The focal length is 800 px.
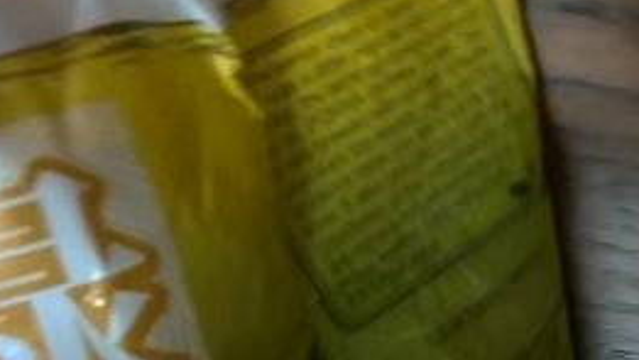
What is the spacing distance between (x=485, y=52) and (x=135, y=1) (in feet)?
0.121

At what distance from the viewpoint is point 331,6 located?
0.072 metres

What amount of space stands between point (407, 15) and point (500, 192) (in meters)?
0.022

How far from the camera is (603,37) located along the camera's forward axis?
0.087 m

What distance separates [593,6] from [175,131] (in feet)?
0.164

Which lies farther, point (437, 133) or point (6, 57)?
point (437, 133)

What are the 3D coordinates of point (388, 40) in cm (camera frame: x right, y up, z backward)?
(0.7, 1.3, -7.6)

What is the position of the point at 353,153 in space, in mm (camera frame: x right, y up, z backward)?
(3, 2, -74)

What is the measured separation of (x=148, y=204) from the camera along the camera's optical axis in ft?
0.200

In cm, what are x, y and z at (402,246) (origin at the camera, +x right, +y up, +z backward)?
(0.8, -0.6, -7.7)

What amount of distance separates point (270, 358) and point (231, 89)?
0.022 metres

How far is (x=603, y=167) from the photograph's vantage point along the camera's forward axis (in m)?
0.093

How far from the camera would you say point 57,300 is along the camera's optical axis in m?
0.061

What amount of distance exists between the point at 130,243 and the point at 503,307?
43 millimetres

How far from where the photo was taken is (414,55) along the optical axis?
7.8 centimetres

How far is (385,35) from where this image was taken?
75 millimetres

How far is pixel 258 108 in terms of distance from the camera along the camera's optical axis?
0.069 meters

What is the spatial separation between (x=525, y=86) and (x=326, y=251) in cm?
3.2

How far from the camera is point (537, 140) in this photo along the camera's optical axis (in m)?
0.090
